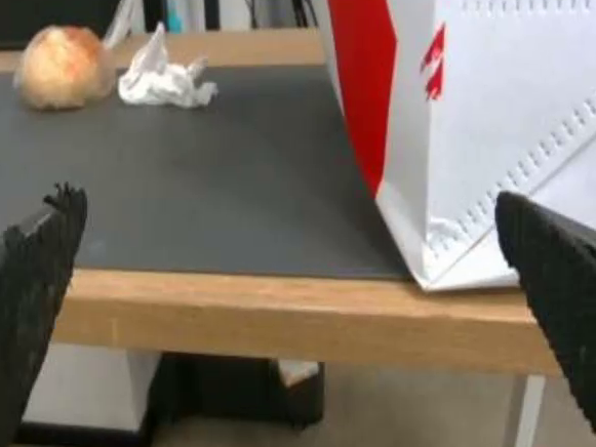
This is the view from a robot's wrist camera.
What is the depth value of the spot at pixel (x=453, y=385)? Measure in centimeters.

141.5 centimeters

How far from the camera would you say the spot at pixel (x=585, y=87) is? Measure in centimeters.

20.5 centimeters

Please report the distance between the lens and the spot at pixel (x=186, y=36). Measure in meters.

0.814 meters

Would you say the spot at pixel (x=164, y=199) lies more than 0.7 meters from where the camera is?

no

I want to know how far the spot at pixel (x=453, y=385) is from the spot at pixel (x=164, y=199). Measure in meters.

1.257 meters

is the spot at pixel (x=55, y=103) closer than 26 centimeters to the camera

no

